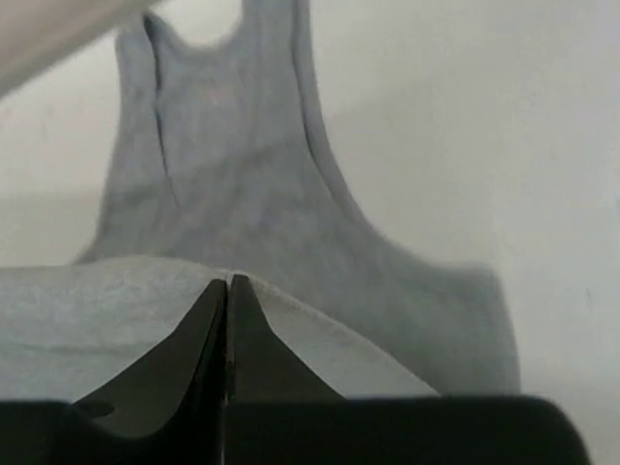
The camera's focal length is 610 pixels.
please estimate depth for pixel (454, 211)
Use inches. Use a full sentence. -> The camera's distance to pixel (454, 211) comes out to 13.1 in.
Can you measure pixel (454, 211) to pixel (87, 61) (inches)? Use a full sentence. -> The estimated distance from pixel (87, 61) to pixel (454, 211) is 15.0 in.
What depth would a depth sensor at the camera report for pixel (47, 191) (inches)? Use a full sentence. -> The camera sees pixel (47, 191) at a depth of 22.0 in.
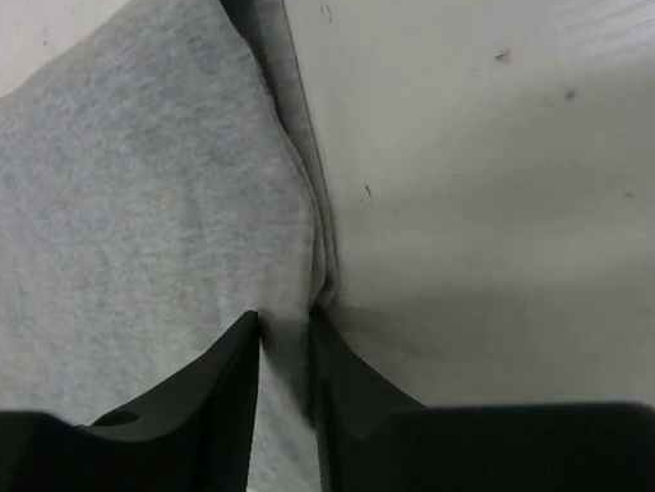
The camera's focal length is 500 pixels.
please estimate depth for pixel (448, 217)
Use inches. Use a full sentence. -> The camera's distance to pixel (448, 217) comes out to 4.6 in.
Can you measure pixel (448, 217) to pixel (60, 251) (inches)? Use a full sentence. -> The estimated distance from pixel (60, 251) to pixel (448, 217) is 7.2 in.
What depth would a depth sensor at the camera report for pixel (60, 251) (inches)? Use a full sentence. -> The camera sees pixel (60, 251) at a depth of 8.7 in.
